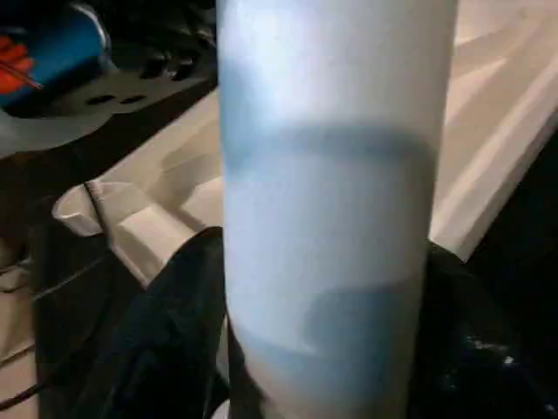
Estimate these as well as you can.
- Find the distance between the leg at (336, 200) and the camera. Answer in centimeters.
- 5.7 centimeters
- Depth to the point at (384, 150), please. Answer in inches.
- 2.2 inches
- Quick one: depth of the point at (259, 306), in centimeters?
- 6.5 centimeters
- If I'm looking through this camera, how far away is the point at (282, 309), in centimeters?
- 6.3 centimeters
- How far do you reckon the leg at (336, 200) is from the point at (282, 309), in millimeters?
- 23 millimeters
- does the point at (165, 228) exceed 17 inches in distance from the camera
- no
